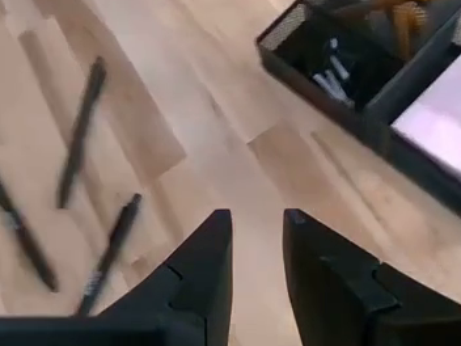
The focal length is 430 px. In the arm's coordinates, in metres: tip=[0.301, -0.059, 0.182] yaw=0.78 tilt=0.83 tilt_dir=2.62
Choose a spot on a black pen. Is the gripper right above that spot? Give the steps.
Black pen: at (29, 248)
Going straight down, the gripper lands at: (322, 299)
Gap right in the picture ~ -0.223 m
Gap up in the picture ~ 0.042 m
Picture right, in the arm's axes = (cos(yaw), sin(yaw)) = (cos(0.78), sin(0.78)) = (0.711, 0.703)
Picture up, in the arm's axes = (-sin(yaw), cos(yaw)) = (-0.703, 0.711)
Move = gap right * picture right + gap up * picture up = -0.223 * (0.711, 0.703) + 0.042 * (-0.703, 0.711) = (-0.188, -0.127) m
Target = tip + move = (0.301, -0.059) + (-0.188, -0.127) = (0.113, -0.186) m
Length of the move = sqrt((-0.188)**2 + (-0.127)**2) = 0.227 m
Lined up (within 0.02 m)? 0.227 >= 0.02, so no
